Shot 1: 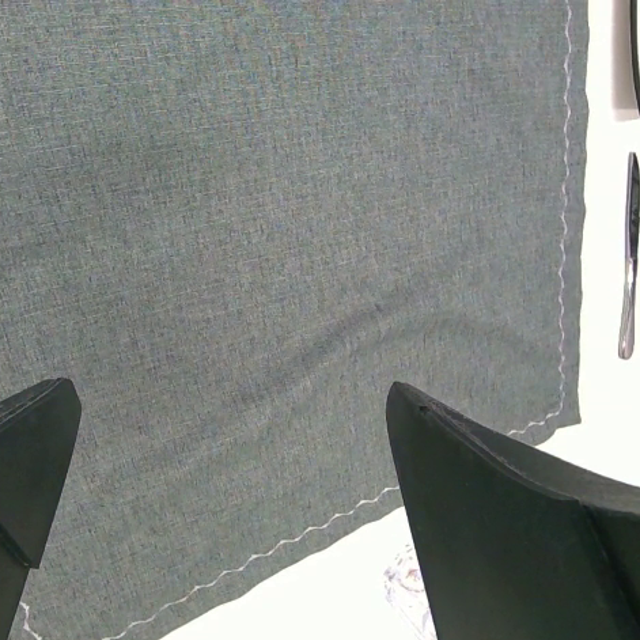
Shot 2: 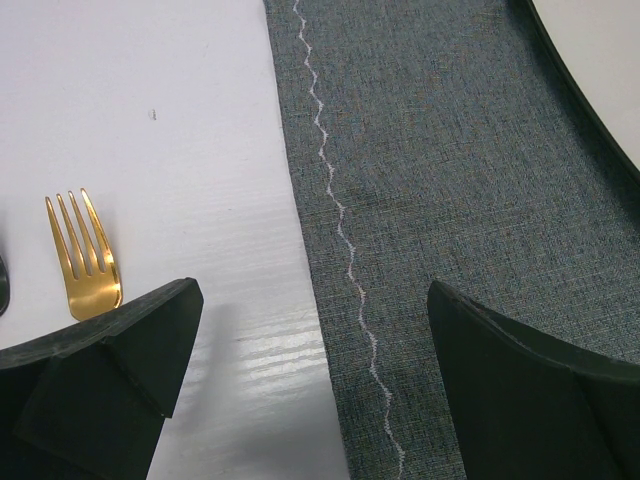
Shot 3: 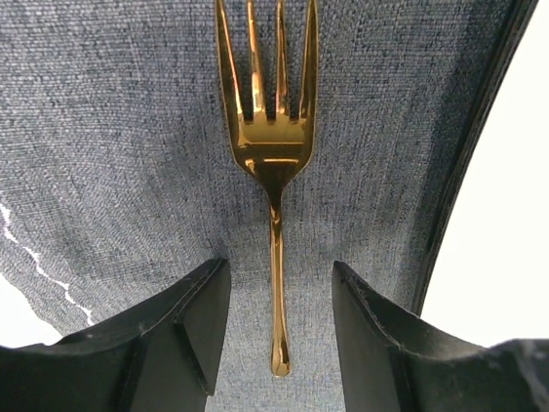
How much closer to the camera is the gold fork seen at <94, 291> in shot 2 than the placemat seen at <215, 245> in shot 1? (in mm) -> 132 mm
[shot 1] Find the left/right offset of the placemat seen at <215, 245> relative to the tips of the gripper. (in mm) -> Left 15 mm
